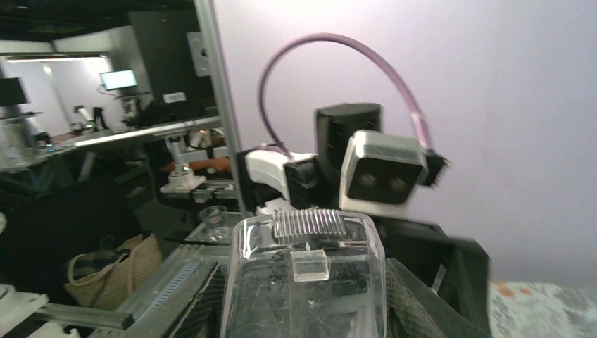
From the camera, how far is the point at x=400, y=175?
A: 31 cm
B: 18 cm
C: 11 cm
B
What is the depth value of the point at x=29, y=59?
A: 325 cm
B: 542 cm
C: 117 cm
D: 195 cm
A
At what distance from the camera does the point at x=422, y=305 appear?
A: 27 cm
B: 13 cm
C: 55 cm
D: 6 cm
D
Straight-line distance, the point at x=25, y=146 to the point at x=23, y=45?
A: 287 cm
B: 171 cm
B
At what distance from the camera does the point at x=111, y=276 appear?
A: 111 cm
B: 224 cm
A
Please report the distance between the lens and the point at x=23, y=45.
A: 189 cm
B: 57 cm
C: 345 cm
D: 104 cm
C
